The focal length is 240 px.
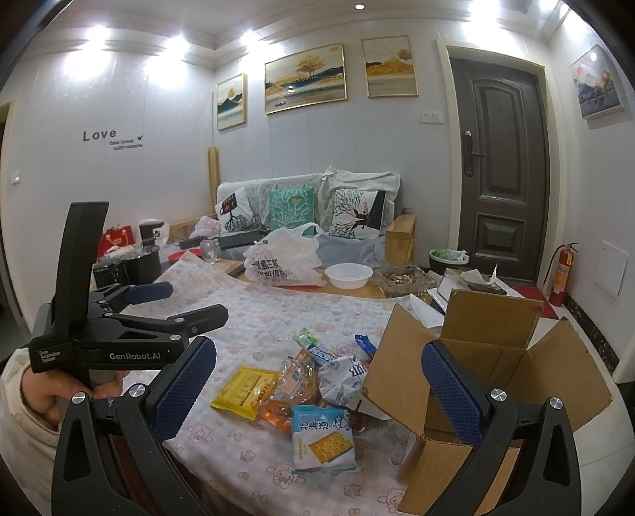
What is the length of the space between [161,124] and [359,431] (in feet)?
8.525

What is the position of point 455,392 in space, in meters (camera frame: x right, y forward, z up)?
(0.054, 0.076, -0.048)

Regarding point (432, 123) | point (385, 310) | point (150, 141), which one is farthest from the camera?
point (150, 141)

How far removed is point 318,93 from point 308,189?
35.41 inches

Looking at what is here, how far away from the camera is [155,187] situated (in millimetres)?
1786

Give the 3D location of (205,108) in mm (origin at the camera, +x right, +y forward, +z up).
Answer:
(-1228, 2053, 1803)

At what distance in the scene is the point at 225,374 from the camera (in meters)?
0.383

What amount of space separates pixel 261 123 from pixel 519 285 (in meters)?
2.863

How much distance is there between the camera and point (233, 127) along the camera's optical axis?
212.9 centimetres

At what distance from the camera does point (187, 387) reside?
8.1cm

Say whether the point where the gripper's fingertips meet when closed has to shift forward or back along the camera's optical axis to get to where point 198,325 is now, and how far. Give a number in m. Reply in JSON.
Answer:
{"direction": "forward", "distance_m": 0.031}

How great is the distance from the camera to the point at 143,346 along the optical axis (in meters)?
0.109

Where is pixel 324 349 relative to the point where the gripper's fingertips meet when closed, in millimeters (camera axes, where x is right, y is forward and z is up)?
(12, 277, -98)

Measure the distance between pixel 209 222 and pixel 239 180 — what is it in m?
0.567

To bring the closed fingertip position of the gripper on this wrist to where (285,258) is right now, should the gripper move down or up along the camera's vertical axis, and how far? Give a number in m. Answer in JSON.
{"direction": "up", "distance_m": 0.071}

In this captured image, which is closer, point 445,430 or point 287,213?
point 445,430

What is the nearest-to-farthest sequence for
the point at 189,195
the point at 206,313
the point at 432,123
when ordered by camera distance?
1. the point at 206,313
2. the point at 432,123
3. the point at 189,195

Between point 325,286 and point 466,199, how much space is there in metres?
1.715

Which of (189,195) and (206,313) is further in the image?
(189,195)

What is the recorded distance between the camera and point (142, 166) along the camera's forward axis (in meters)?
1.596

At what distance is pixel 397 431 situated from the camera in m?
0.266

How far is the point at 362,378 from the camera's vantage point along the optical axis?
298mm

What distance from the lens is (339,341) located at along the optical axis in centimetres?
47.1

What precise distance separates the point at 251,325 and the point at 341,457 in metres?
0.386

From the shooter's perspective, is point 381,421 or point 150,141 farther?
point 150,141

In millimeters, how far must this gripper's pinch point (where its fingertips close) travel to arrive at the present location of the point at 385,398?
90

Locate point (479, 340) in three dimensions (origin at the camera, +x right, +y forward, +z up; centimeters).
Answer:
(20.6, 25.1, -8.8)
